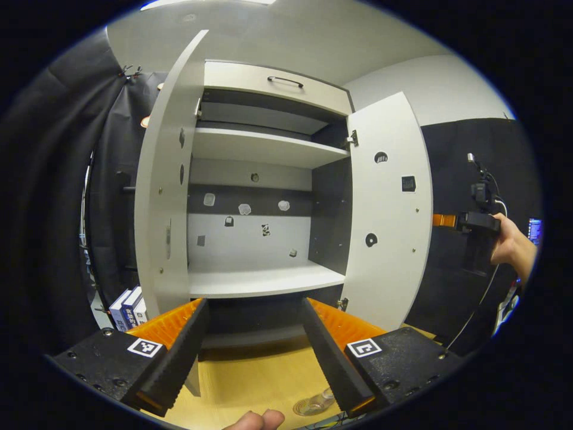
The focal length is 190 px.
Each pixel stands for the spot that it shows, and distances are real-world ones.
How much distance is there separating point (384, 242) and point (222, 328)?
1.761 ft

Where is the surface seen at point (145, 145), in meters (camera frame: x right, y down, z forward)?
(-0.125, -0.075, 0.128)

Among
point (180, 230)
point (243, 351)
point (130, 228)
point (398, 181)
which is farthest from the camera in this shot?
point (130, 228)

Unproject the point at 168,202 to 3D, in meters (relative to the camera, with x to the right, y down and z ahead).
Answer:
(-0.143, -0.019, 0.201)

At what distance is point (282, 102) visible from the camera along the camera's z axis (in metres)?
0.482

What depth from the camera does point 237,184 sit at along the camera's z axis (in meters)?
0.667

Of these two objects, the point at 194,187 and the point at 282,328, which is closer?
the point at 282,328

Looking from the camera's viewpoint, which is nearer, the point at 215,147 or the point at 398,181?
the point at 398,181

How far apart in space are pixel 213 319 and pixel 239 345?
161mm

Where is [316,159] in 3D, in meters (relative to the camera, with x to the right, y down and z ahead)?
(0.106, -0.216, 0.628)

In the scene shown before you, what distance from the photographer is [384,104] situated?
386mm

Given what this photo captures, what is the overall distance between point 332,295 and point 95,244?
0.902 m

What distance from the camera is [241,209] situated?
673mm

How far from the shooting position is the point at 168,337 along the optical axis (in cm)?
7.1

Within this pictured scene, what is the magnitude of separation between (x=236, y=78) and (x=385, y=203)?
0.543m

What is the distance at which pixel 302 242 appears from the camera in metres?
0.776

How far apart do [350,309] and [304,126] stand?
29.11 inches

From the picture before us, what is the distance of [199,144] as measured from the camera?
467 millimetres

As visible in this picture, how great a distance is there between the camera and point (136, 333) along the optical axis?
0.203ft

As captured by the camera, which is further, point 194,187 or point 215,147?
point 194,187

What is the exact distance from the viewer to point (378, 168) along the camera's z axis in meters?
0.445

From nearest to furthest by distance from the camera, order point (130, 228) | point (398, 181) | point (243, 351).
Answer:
point (398, 181), point (243, 351), point (130, 228)

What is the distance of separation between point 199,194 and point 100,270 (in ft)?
1.798
